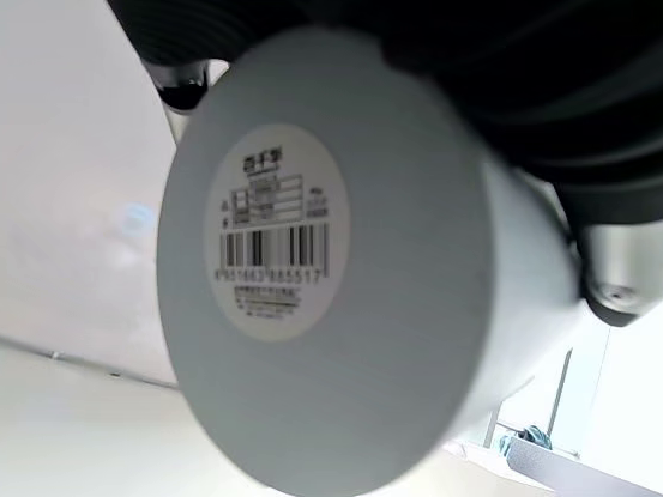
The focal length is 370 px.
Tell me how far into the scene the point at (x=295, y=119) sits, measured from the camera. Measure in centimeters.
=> It's roughly 6.7 cm from the lens.
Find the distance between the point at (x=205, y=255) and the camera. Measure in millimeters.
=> 81 mm, roughly.
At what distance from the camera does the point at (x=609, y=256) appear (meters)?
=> Close to 0.076 m.
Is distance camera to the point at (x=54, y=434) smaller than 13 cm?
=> No
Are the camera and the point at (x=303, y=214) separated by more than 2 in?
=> Yes
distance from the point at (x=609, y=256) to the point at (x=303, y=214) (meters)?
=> Somewhere around 0.061 m.
